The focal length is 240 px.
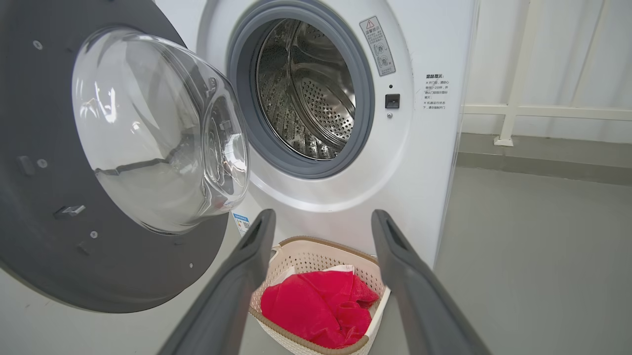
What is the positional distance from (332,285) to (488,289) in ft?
1.299

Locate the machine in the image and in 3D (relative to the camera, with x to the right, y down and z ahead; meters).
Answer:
(414, 164), at (0.166, -0.055, 0.404)

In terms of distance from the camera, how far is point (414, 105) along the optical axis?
14.10 inches

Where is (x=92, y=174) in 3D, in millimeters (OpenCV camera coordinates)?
(-221, -23, 235)

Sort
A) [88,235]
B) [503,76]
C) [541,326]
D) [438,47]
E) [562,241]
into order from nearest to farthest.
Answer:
[88,235] → [438,47] → [541,326] → [562,241] → [503,76]

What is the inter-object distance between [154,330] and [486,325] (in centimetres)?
80.0

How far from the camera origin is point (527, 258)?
658 mm

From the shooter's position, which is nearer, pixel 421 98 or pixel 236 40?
pixel 421 98

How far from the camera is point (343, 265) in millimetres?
580

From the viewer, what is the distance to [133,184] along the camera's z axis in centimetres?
26.6

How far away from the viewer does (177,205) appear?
31.1 cm

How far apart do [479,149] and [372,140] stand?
93.8cm

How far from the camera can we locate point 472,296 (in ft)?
1.925

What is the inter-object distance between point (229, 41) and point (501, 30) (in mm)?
1134

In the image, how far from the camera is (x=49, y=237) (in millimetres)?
199

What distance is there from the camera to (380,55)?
362 millimetres

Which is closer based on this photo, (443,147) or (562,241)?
(443,147)

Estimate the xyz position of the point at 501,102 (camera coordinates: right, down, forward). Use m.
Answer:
(0.858, -0.441, 1.092)
